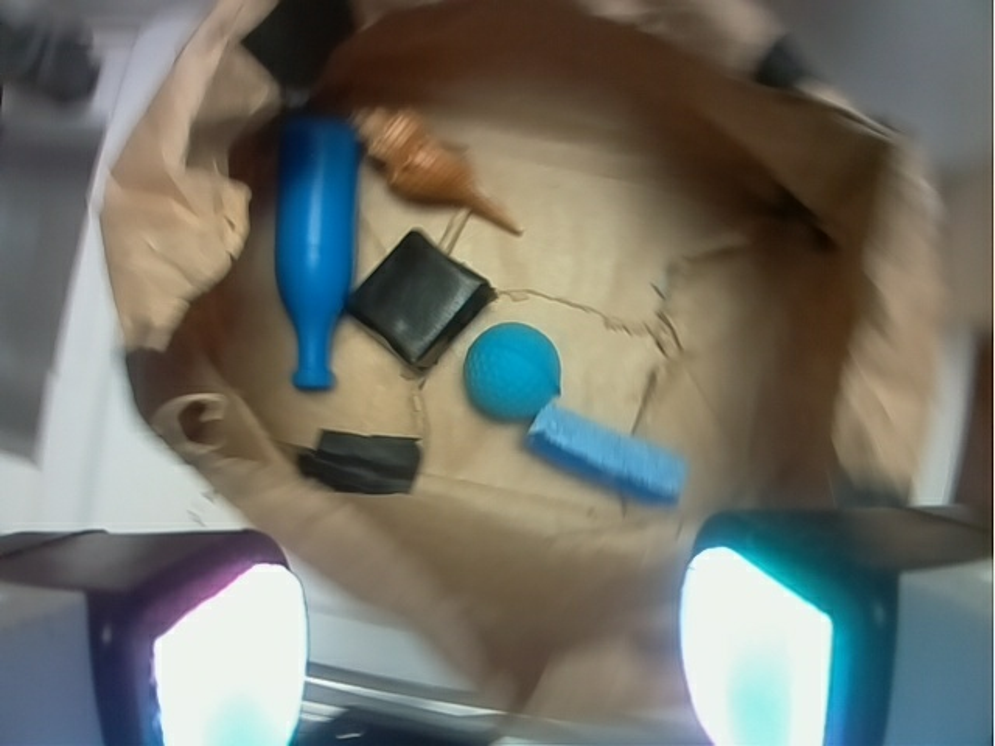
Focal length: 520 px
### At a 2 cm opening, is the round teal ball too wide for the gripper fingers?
yes

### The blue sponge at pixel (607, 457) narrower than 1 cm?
no

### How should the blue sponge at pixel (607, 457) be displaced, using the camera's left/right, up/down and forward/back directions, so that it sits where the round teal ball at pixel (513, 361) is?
left: 3.9 cm, up: 3.9 cm, back: 0.5 cm

